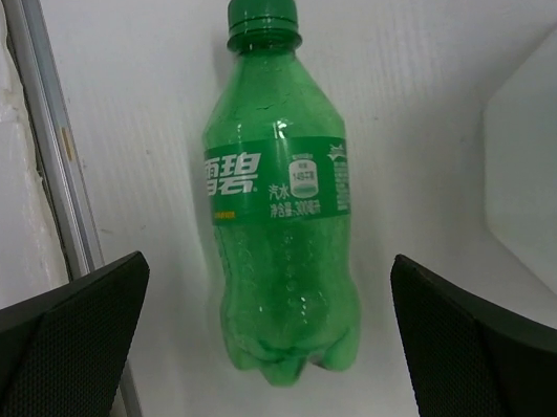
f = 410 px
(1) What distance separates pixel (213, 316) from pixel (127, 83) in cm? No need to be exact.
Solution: 13 centimetres.
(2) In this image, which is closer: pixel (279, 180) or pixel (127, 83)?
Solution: Pixel (279, 180).
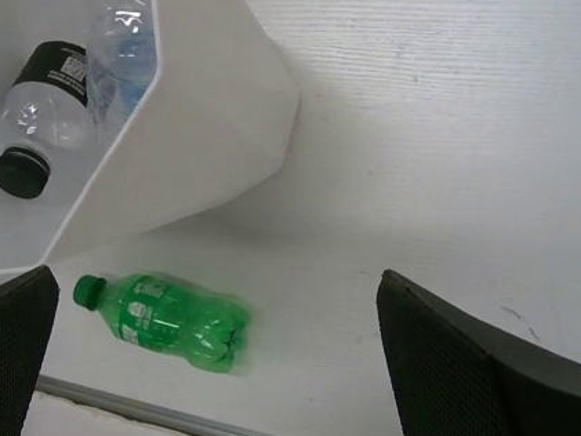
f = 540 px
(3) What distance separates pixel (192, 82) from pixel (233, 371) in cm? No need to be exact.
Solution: 34 centimetres.
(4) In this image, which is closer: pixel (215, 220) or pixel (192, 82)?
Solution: Pixel (192, 82).
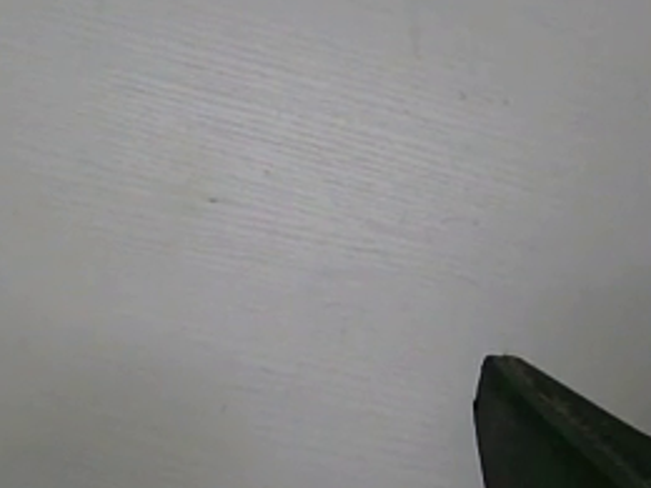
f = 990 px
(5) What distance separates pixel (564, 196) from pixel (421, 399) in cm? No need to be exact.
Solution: 11 centimetres.
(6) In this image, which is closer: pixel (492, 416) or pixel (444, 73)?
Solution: Pixel (492, 416).
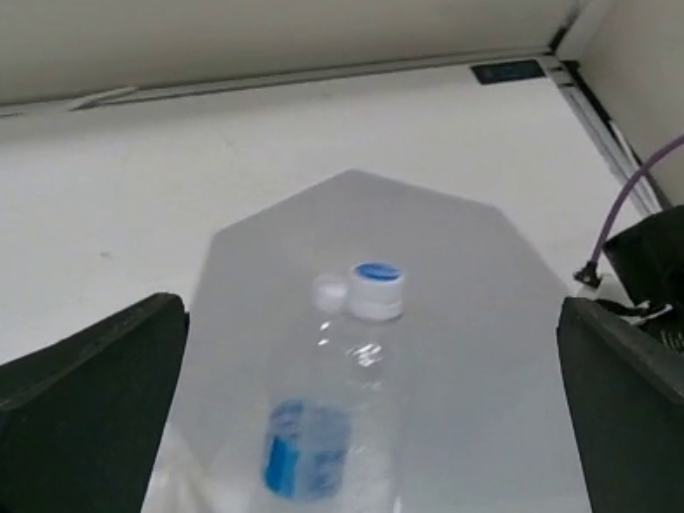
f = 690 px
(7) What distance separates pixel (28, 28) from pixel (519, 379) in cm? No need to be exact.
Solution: 52 centimetres.
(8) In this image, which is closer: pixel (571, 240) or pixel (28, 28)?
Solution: Pixel (28, 28).
